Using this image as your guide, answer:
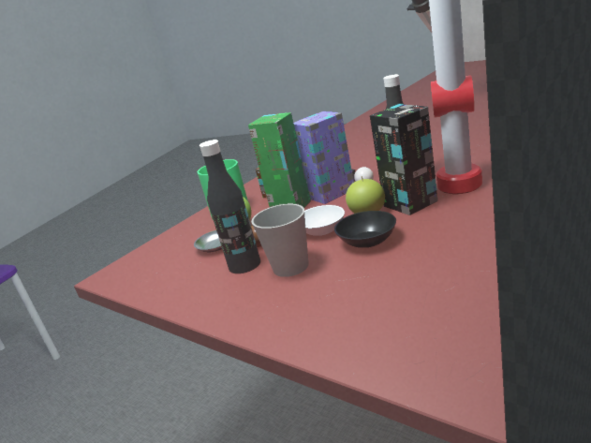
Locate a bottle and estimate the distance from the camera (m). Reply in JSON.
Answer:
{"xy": [229, 214], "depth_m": 0.820}

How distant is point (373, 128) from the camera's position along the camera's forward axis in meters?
0.920

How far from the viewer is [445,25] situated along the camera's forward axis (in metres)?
0.842

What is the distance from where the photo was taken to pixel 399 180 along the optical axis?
35.99 inches

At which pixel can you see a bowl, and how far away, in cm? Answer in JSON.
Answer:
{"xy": [322, 218], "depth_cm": 97.9}

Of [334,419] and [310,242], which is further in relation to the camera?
[334,419]

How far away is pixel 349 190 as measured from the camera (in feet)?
3.113

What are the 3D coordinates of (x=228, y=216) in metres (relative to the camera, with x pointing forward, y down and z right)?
(0.821, -0.008, -0.112)

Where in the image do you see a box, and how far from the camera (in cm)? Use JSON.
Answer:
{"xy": [324, 155], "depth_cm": 103.5}

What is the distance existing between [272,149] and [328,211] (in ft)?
0.556

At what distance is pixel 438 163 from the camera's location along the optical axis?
44.87 inches

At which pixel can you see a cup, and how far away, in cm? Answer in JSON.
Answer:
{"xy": [283, 238], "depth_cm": 78.1}

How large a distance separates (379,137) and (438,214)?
17.9 cm

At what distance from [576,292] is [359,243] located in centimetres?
35.4

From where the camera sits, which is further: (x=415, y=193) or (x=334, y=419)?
(x=334, y=419)

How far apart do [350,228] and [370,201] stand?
0.069 m

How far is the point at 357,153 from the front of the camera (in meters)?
1.337

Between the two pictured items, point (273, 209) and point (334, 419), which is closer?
point (273, 209)

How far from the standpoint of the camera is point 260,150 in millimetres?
1010

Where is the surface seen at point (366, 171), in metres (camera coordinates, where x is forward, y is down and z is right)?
(1.085, -0.109, 0.156)

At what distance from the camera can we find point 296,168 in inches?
40.79
